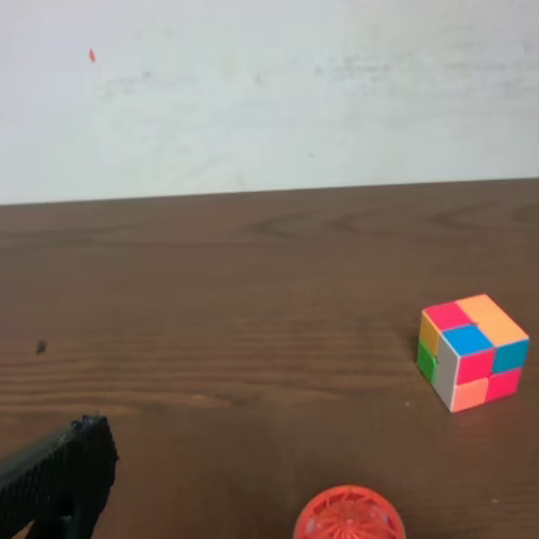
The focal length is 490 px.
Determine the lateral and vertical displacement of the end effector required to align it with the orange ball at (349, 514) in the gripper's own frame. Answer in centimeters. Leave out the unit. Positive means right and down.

[0.7, 13.3]

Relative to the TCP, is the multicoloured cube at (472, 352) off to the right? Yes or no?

yes

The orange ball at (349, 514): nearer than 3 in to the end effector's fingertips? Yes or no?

no

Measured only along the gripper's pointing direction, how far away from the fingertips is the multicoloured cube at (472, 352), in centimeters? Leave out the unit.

16.5

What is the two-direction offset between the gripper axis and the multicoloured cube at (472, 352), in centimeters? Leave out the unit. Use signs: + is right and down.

[8.0, 9.7]

